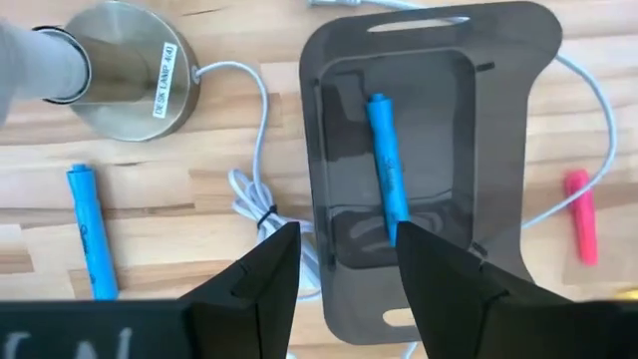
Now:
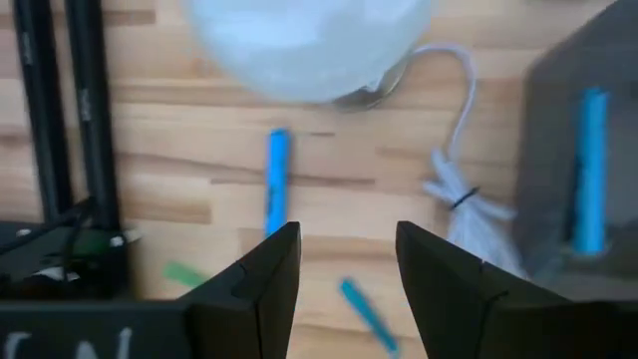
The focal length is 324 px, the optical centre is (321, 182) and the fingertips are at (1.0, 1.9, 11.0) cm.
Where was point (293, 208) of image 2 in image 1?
[116, 243]
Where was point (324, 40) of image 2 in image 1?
out of view
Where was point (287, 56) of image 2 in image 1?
out of view
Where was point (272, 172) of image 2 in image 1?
[81, 209]
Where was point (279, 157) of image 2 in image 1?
[87, 192]
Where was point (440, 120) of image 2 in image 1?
[241, 137]
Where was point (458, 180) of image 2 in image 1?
[260, 197]
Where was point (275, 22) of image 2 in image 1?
out of view
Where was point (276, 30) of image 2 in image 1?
out of view
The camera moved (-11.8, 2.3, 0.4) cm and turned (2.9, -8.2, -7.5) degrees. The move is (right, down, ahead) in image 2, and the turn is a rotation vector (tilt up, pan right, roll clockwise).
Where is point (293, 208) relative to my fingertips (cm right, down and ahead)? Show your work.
Same point in image 1: (116, 243)
Lens distortion: small
Without the rotation = (116, 243) rotated by (-2.9, 8.2, 7.5) degrees = (168, 232)
Disparity in x = 168 - 293 = -125 px
Pixels from centre = 168 - 321 = -153 px
Depth = (focal length · move right - pixels from centre · move ahead) / disparity = (324 · (-11.8) - (-153) · 0.4) / (-125) = (-3823.2 - (-61.2)) / (-125) = -3762 / (-125) = 30.1 cm
Right of the camera = (x - centre x) · depth / focal length = (293 - 321) · 30.1 / 324 = -2.6 cm
Down from the camera = (y - centre y) · depth / focal length = (208 - 182) · 30.1 / 324 = 2.4 cm
Offset = (right, down, depth) - fingertips = (-2.6, 2.4, 30.1) - (1.0, 1.9, 11.0) = (-3.6, 0.5, 19.1) cm
Between the fingers? no
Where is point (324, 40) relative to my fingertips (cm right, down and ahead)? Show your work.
Same point in image 1: out of view, so can't triangulate
Depth ≈ 10.8 cm
Right of the camera = (x - centre x) · depth / focal length = (324 - 321) · 10.8 / 324 = 0.1 cm
Down from the camera = (y - centre y) · depth / focal length = (40 - 182) · 10.8 / 324 = -4.7 cm
Offset = (right, down, depth) - fingertips = (0.1, -4.7, 10.8) - (1.0, 1.9, 11.0) = (-0.9, -6.6, -0.2) cm
Between the fingers? no
